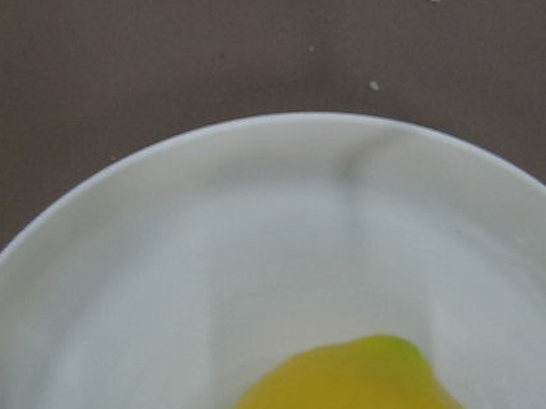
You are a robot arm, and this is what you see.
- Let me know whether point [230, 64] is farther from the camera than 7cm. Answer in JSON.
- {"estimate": true}
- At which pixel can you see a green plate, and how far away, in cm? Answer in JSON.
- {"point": null, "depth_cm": null}
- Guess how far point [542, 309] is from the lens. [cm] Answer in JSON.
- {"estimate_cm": 15.4}
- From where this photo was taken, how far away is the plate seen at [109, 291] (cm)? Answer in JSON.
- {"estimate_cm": 14.8}
